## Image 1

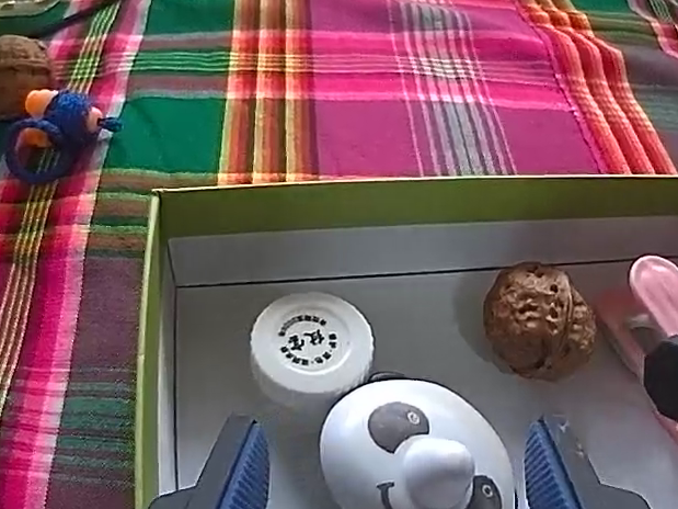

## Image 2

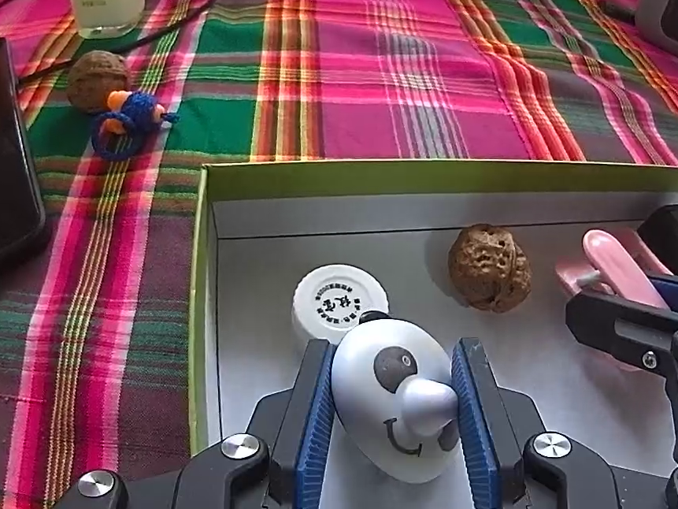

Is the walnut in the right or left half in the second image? Right.
